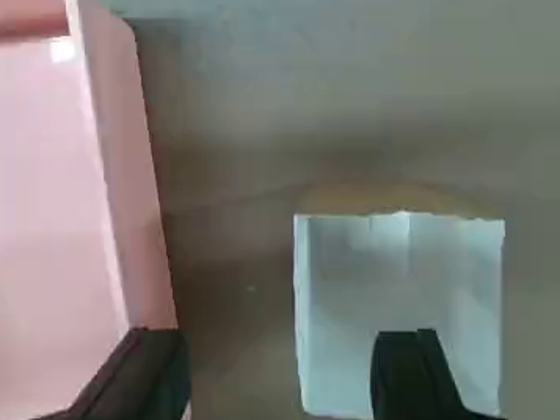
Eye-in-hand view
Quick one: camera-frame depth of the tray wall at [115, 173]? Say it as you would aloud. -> two hundred twenty-eight millimetres
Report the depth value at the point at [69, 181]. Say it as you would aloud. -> three hundred sixteen millimetres
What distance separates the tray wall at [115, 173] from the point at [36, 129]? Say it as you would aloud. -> one hundred six millimetres
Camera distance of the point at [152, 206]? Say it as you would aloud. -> two hundred ninety-nine millimetres
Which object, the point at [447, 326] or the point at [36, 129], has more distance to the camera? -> the point at [36, 129]
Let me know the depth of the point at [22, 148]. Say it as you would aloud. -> three hundred thirteen millimetres
